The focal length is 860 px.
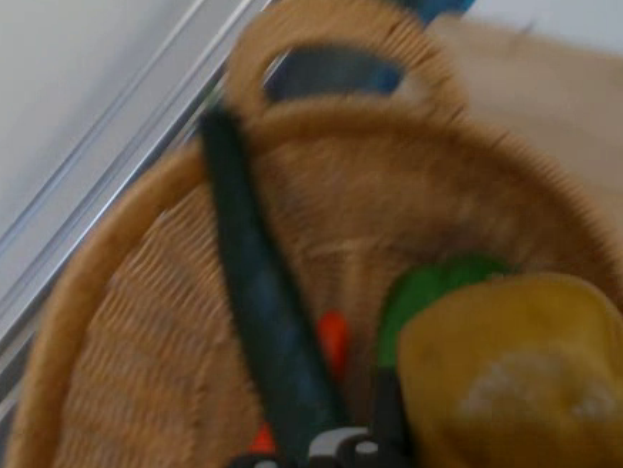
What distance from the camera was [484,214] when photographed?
15.61 inches

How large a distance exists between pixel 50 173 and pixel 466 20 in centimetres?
25.6

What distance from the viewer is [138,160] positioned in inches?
19.97

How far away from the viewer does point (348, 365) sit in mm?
407

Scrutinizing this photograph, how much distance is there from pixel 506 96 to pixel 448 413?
335 mm

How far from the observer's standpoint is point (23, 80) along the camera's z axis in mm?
490

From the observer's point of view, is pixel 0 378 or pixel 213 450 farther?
pixel 0 378

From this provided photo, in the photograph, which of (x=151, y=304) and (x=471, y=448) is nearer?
(x=471, y=448)

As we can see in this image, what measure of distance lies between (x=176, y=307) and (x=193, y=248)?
1.19 inches

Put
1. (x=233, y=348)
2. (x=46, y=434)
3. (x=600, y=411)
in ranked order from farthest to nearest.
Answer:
(x=233, y=348) > (x=46, y=434) > (x=600, y=411)

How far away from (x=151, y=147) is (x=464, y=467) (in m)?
0.392

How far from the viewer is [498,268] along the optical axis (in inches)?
13.82

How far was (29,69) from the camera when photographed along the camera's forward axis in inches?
19.33

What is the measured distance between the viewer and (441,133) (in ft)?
1.257

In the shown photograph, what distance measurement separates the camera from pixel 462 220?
1.329 feet

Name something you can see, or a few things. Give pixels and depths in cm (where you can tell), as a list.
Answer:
- carrot (335, 340): 39.9 cm
- basket wall (114, 391): 41.1 cm
- yellow bell pepper (532, 405)
- cucumber (270, 307): 38.1 cm

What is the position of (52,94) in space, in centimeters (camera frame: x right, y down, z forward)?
(-14.8, -7.9, 50.8)

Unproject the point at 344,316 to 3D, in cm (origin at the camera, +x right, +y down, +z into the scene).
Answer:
(1.6, 4.0, 42.0)
